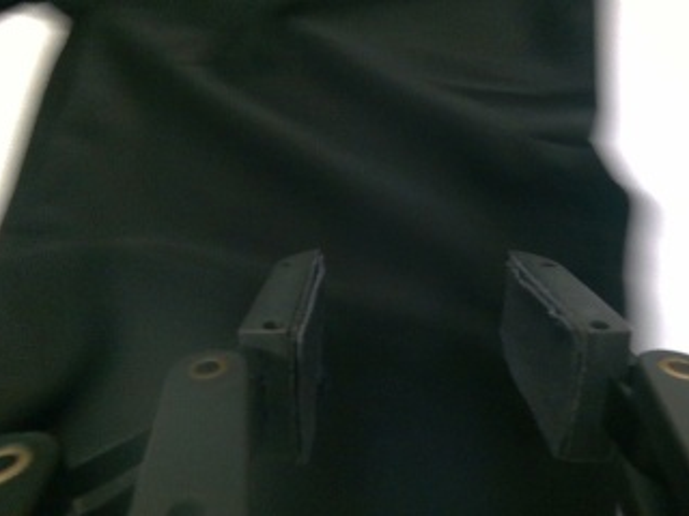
The surface at (x=425, y=183) and the dark cloth @ (x=347, y=138) are 3.4 cm apart.
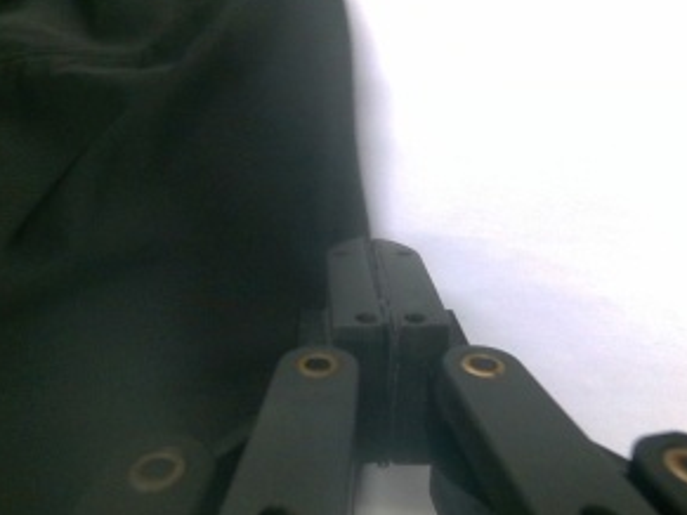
The surface at (x=131, y=41) and the dark fabric @ (x=60, y=204) are 6.4 cm apart.
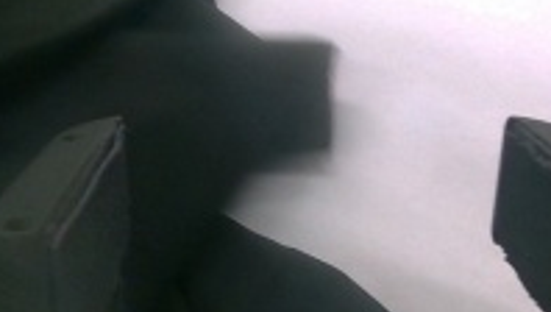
The surface at (x=449, y=96) and the surface at (x=368, y=224) are 4.4 cm apart.
